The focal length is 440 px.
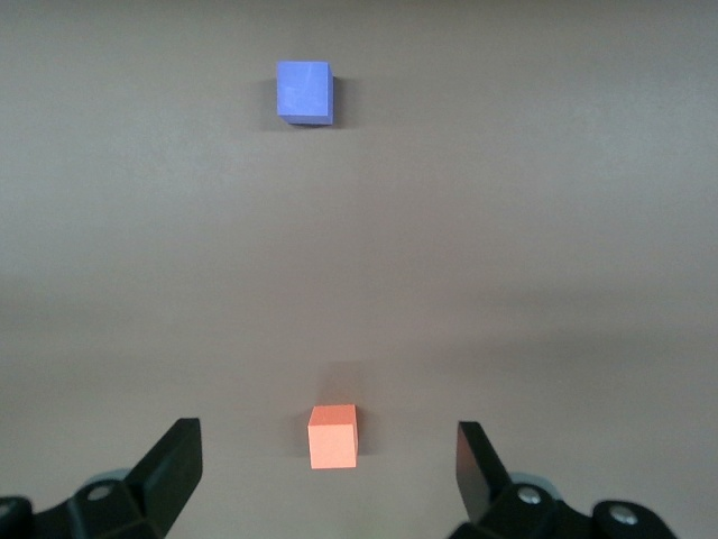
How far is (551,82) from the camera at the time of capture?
0.546 metres

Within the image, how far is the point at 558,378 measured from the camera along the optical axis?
616 mm

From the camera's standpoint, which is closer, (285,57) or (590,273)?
(285,57)

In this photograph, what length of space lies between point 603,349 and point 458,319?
211 mm

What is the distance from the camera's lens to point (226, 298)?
1.975 ft

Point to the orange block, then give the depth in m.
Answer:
[333,435], 0.579 m

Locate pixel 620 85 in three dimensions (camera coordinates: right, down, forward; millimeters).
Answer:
(328, -235, 545)

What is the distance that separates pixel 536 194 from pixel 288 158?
0.329 meters

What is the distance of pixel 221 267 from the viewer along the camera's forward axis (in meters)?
0.594

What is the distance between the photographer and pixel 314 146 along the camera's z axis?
1.852 feet

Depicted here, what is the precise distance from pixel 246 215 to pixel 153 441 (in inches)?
14.57

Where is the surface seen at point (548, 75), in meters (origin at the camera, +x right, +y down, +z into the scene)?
(0.235, -0.247, 0.544)

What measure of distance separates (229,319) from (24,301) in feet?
0.958

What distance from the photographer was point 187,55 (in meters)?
0.546

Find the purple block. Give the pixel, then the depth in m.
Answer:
(304, 91), 0.495 m

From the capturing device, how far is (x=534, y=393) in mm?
620

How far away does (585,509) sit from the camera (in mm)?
650

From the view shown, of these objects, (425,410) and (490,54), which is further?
(425,410)
